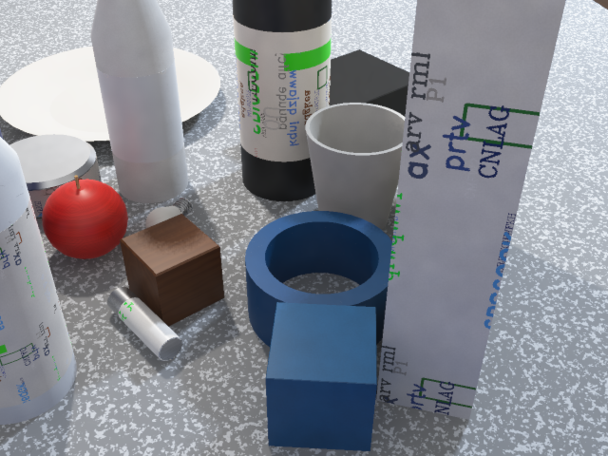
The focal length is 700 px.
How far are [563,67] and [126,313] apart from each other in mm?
605

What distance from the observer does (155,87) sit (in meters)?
0.54

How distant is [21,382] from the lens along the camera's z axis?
404 millimetres

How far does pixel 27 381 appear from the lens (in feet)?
1.33

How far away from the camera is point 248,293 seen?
0.47 m

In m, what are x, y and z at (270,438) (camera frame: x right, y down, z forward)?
(-0.019, 0.120, 0.402)

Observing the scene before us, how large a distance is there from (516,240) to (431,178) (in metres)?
0.26

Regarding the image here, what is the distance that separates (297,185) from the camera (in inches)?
23.40

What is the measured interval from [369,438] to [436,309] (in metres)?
0.09

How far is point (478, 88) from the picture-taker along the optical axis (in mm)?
296

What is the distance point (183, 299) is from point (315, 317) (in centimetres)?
11.4

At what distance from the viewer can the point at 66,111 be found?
2.362ft

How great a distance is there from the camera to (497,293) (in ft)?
1.17

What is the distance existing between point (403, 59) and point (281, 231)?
427 millimetres

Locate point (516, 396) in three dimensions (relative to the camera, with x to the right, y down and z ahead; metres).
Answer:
(0.132, 0.105, 0.435)

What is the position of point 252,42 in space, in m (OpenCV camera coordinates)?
(-0.038, -0.138, 0.523)

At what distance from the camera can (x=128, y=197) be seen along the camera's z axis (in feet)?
1.97
